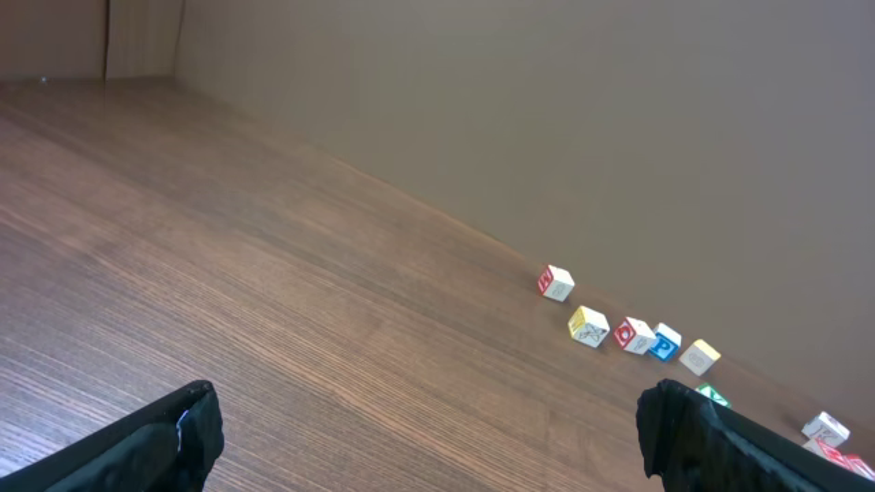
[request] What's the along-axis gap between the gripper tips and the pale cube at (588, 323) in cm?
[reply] 33
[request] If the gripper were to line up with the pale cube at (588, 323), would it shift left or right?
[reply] right
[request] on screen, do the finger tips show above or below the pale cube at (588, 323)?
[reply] below
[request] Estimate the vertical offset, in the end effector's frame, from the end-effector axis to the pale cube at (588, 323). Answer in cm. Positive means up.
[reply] -21
